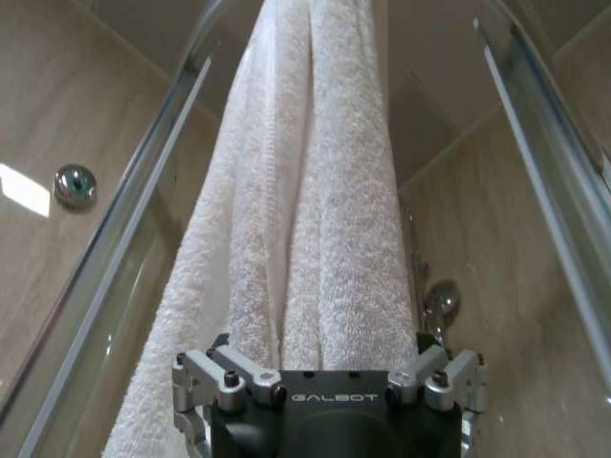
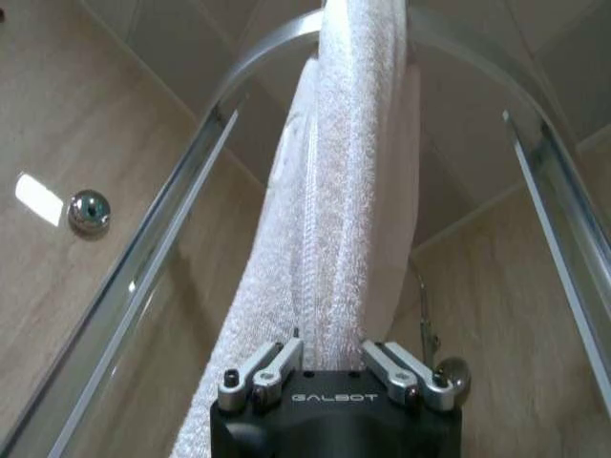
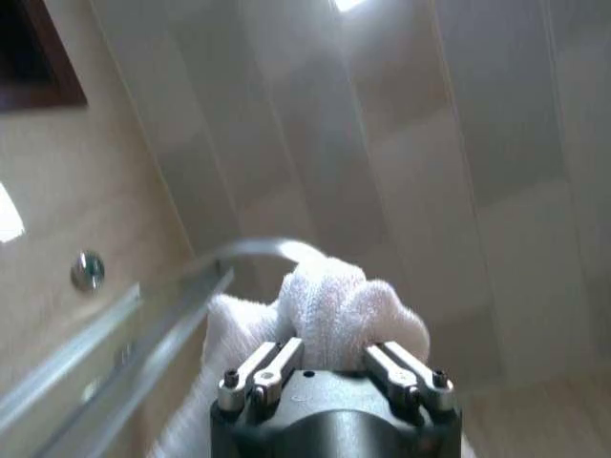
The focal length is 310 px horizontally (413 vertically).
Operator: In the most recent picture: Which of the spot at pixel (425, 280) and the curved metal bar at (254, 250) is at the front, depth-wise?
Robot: curved metal bar at (254, 250)
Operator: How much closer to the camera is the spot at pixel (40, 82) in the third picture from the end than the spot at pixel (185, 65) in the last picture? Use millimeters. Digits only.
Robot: 363
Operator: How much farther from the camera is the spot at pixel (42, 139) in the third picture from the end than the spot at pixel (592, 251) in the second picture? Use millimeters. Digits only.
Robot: 394
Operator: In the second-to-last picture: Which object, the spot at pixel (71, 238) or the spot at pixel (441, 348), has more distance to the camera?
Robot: spot at pixel (441, 348)
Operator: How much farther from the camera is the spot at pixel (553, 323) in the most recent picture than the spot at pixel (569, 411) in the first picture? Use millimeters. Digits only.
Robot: 533
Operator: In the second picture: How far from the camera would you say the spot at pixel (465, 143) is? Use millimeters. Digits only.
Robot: 1001
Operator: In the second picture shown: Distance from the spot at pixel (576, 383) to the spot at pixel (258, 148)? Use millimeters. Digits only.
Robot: 1030
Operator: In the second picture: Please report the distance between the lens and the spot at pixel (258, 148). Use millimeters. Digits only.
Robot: 1150
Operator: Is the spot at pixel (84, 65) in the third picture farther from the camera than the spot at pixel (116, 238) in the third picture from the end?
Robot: yep
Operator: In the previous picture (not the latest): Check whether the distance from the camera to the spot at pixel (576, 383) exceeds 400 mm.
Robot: yep
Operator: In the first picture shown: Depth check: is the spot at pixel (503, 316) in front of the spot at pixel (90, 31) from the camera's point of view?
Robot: yep
